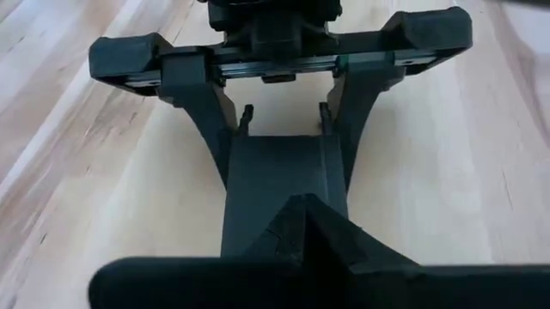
- Is the camera more than 10 cm away from pixel (501, 33)? Answer yes or no.
- yes
- Next: pixel (131, 203) or pixel (268, 157), which is closer to the camera?
- pixel (268, 157)
- Estimate how far from the lens pixel (381, 63) is. I need it in cm.
- 13.1 cm
- i need the depth for pixel (316, 173)
I need it in cm.
- 11.6 cm
